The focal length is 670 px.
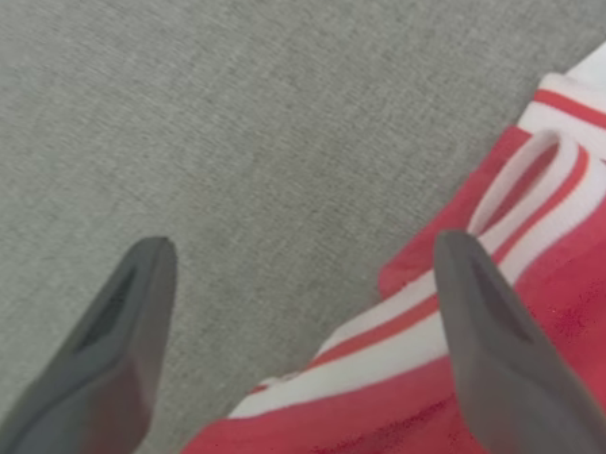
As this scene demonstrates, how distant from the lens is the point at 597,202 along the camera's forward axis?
0.141 m

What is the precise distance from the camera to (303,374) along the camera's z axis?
155mm

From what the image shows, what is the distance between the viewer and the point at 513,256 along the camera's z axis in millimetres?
138

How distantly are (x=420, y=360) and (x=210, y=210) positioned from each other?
76 mm

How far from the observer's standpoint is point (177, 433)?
175 millimetres

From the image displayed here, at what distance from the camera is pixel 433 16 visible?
0.186m

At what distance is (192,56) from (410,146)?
0.074m

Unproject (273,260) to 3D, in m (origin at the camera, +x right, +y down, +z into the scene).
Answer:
(-0.008, 0.009, 0.180)

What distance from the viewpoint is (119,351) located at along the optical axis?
83 millimetres

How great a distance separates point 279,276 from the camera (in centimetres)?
17.9

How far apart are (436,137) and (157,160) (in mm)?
81

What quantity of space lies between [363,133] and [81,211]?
0.283 ft

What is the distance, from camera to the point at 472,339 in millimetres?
84

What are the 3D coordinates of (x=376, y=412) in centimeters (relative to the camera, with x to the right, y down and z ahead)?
(1.6, 4.1, 14.5)

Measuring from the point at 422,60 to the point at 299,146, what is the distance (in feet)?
0.139

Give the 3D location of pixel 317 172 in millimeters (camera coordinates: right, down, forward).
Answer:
(4, -15, 183)

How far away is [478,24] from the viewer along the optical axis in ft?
0.598

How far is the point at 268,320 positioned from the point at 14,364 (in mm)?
76
